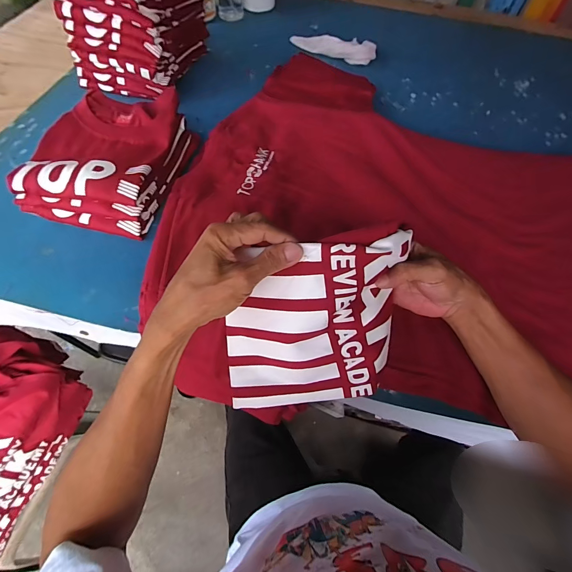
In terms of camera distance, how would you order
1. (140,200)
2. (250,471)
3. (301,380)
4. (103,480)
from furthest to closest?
(250,471)
(140,200)
(301,380)
(103,480)

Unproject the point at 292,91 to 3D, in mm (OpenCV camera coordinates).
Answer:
(12, -402, 656)

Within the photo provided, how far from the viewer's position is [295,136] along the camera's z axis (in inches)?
23.46

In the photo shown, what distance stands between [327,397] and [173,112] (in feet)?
1.695

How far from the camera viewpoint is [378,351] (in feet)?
1.115

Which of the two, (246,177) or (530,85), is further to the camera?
(530,85)

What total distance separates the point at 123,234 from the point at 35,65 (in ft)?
1.989

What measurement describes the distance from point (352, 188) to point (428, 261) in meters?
0.260

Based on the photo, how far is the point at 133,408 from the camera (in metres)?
0.284

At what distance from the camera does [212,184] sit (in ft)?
1.630

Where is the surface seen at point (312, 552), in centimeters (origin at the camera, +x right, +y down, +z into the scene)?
(2.8, 27.3, 32.5)

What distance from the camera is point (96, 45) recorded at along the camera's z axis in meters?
0.604

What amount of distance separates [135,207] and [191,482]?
1039 millimetres

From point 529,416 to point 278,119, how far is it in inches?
23.45

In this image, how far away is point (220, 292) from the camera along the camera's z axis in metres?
0.270

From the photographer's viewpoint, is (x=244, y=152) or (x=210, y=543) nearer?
(x=244, y=152)

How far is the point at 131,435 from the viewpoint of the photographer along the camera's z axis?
0.947 feet

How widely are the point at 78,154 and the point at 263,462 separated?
0.632m

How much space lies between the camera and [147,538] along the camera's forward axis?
3.338 feet

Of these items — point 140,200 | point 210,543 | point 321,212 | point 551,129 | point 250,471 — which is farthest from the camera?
point 210,543

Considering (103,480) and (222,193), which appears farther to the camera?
(222,193)

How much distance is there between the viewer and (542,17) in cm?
103.4

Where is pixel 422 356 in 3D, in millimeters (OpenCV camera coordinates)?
(175, 90, 404)
